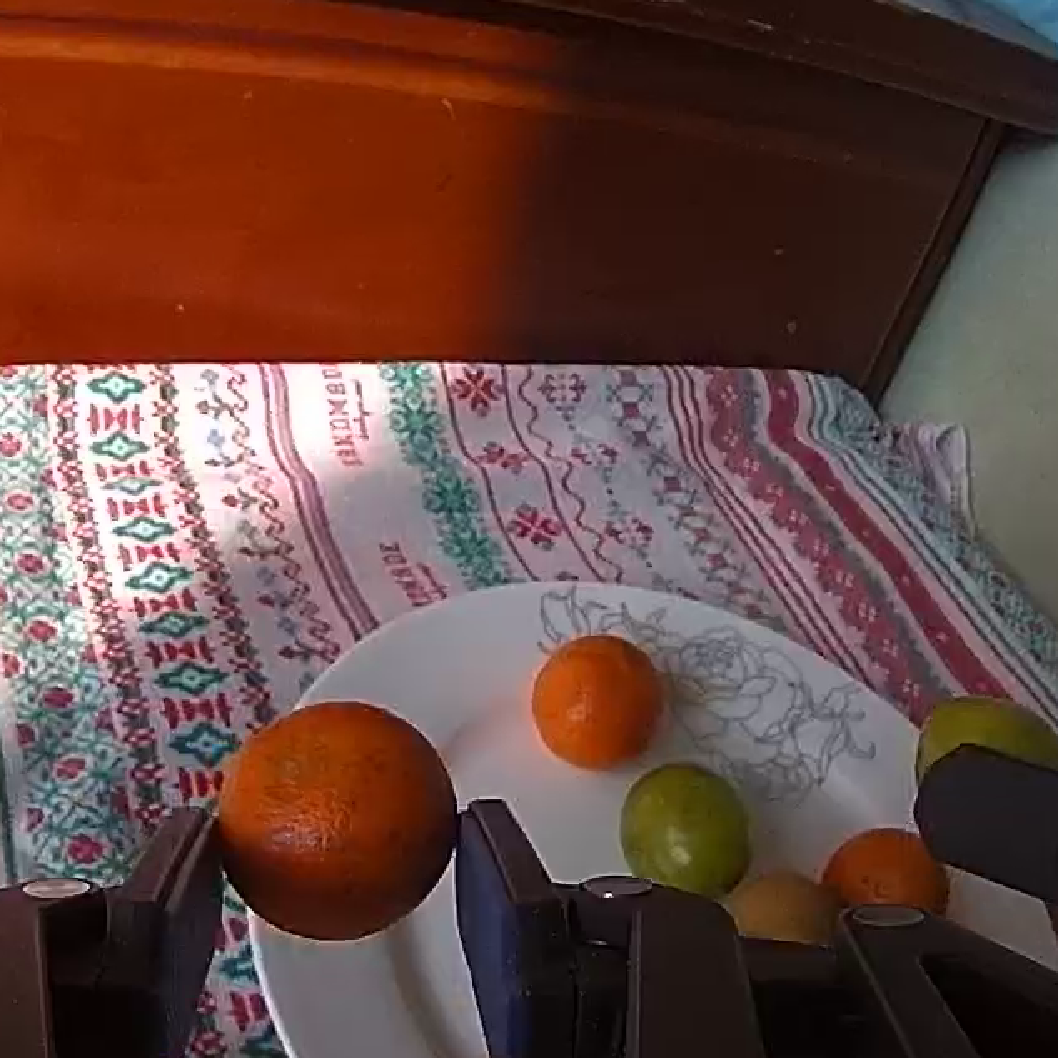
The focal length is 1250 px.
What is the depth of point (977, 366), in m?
0.447
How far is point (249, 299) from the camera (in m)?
0.379
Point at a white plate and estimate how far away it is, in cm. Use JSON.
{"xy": [377, 1020], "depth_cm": 22.8}
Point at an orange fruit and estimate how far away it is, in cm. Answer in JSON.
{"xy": [331, 810], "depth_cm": 14.0}
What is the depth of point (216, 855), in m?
0.140
